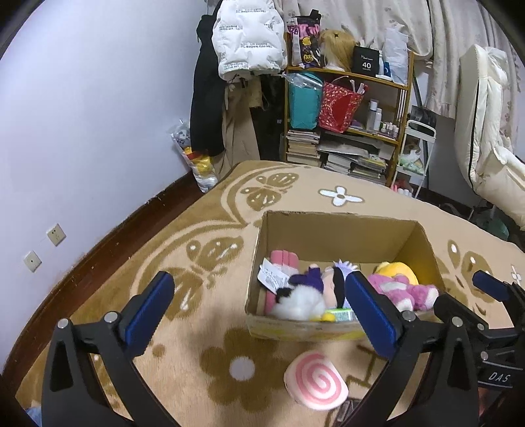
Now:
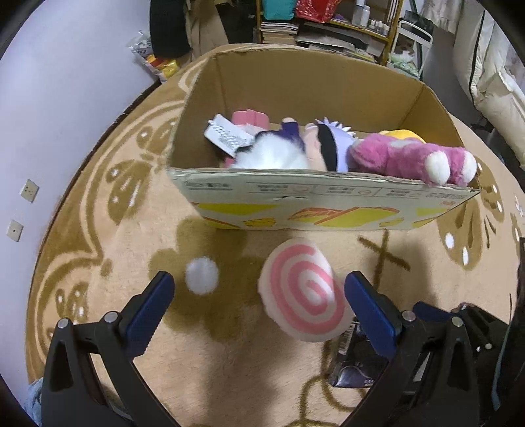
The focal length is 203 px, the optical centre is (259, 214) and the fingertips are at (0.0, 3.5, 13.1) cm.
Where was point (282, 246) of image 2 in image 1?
[303, 354]
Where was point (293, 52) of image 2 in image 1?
[323, 216]
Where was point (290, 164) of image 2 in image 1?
[314, 306]
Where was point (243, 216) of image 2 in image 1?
[279, 335]
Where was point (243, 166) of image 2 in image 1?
[285, 308]
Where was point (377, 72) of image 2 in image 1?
[381, 222]
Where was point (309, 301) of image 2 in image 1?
[319, 386]
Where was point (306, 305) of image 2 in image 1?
[317, 389]
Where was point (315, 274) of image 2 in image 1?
[324, 371]
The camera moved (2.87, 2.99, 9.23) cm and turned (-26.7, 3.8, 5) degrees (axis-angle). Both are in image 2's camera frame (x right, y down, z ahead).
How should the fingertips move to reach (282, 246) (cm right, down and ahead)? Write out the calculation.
Same point in image 1: (303, 354)
Lens distortion: too large to triangulate
Depth ≈ 14.2 cm
Right of the camera = (x − centre x) × depth / focal length = (282 − 259) × 14.2 / 203 = 1.6 cm
Down from the camera = (y − centre y) × depth / focal length = (246 − 214) × 14.2 / 203 = 2.2 cm
Offset = (right, down, depth) − fingertips = (1.6, 2.2, 14.2) − (0.0, 3.5, 13.1) = (1.6, -1.3, 1.1) cm
If I closed now, would that point be between the fingertips? maybe
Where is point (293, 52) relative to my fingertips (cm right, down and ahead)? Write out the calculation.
Same point in image 1: (323, 216)
Lens distortion: too large to triangulate
Depth ≈ 14.5 cm
Right of the camera ≈ 3.2 cm
Down from the camera ≈ -15.3 cm
Offset = (right, down, depth) − fingertips = (3.2, -15.3, 14.5) − (0.0, 3.5, 13.1) = (3.2, -18.8, 1.4) cm
If I closed now, would that point be between the fingertips? no
